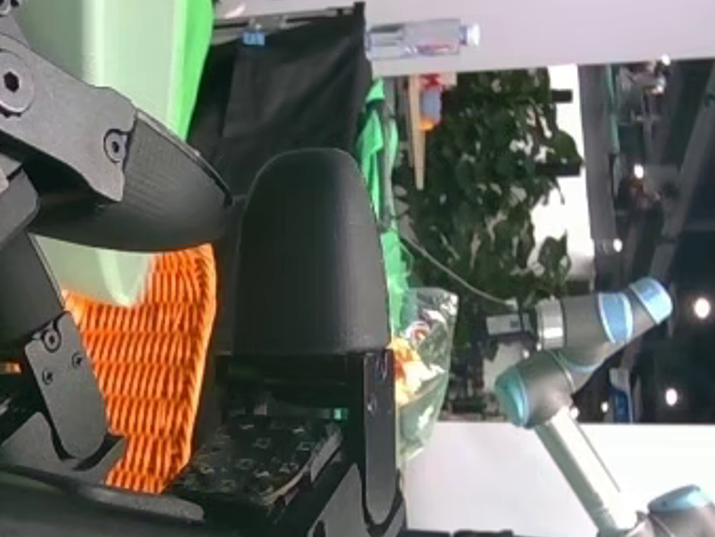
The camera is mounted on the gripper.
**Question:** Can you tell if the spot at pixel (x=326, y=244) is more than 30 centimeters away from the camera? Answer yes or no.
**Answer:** No.

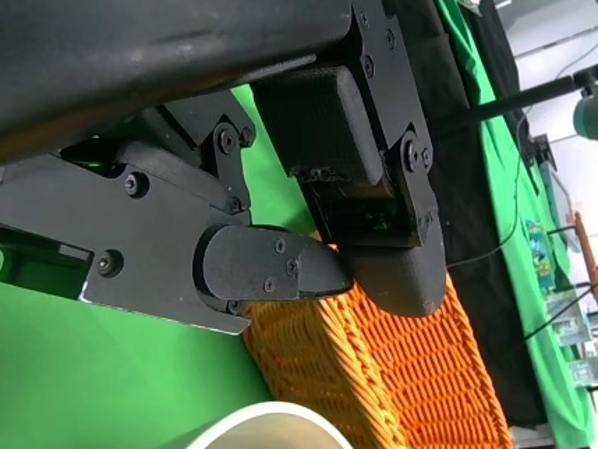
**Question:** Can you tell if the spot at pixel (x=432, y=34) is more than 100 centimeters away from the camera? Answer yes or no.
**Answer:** No.

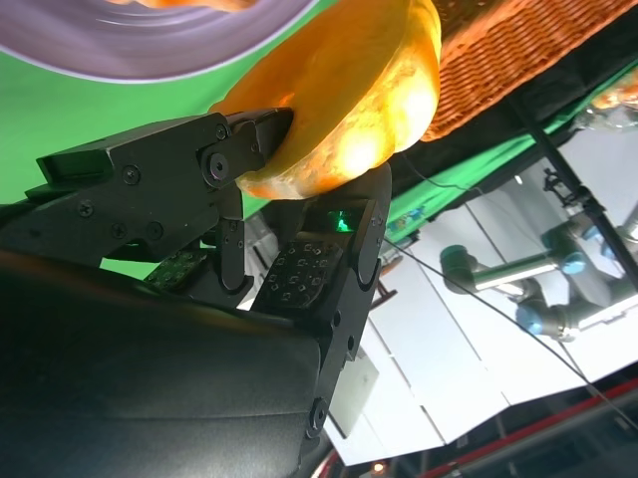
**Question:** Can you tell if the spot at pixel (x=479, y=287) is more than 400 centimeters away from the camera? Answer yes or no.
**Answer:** No.

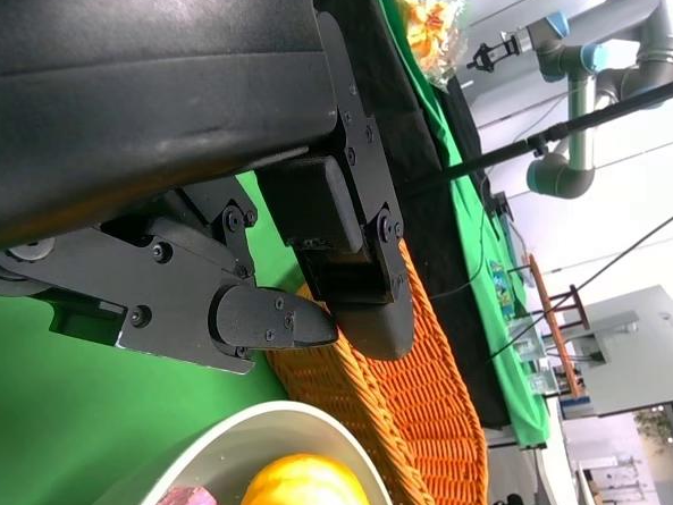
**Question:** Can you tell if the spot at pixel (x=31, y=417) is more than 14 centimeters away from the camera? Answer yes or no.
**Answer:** Yes.

